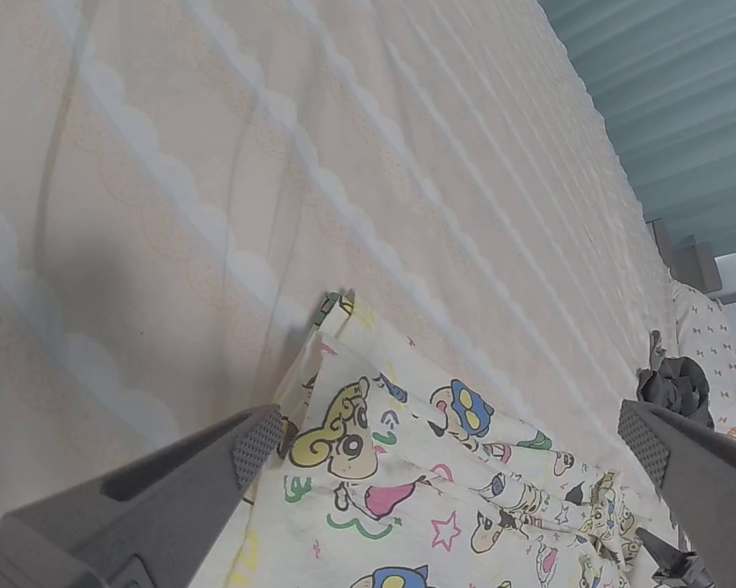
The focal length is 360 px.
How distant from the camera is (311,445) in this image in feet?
0.448

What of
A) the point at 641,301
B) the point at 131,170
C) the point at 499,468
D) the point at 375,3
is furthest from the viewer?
the point at 641,301

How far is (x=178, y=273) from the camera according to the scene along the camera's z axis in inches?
6.02

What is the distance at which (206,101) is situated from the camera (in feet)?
0.555

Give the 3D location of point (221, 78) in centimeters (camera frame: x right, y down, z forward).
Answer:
(-8.6, -11.4, 17.5)

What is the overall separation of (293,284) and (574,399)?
36.4 cm

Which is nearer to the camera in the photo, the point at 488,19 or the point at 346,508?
the point at 346,508

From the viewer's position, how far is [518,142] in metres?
0.416

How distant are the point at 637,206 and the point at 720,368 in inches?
30.48

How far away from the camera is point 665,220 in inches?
57.46

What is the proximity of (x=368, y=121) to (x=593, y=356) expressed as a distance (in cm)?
43.5

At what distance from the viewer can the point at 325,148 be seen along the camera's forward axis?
0.712 feet

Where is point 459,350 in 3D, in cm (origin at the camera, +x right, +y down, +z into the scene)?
(6.7, 4.3, 26.4)

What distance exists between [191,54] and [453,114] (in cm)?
24.9

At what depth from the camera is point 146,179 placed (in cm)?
14.7

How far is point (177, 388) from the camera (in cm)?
14.5

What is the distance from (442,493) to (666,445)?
0.496 feet

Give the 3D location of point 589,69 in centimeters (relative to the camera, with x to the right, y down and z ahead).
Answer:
(83.4, -86.0, 104.3)

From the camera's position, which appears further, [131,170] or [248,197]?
[248,197]

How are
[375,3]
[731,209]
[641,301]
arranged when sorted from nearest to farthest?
1. [375,3]
2. [641,301]
3. [731,209]

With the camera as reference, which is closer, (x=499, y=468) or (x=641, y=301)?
(x=499, y=468)

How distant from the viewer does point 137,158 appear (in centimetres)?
14.5

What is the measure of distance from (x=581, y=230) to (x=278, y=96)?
517mm
